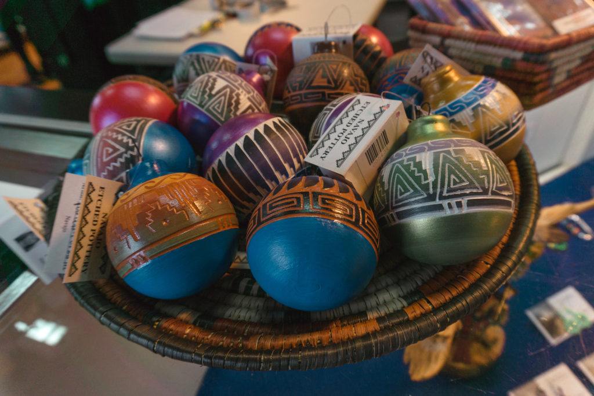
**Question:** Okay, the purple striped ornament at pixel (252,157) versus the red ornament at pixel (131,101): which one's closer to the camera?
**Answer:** The purple striped ornament

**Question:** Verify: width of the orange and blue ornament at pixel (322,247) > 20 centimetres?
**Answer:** No

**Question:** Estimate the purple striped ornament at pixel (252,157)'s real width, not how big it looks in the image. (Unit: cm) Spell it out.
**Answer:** Six centimetres

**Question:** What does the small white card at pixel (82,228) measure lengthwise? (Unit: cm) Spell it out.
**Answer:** Seven centimetres

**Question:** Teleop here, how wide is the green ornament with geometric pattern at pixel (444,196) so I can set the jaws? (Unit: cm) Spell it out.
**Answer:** Eight centimetres

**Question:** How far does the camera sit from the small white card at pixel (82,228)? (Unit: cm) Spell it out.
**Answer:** Twenty-nine centimetres

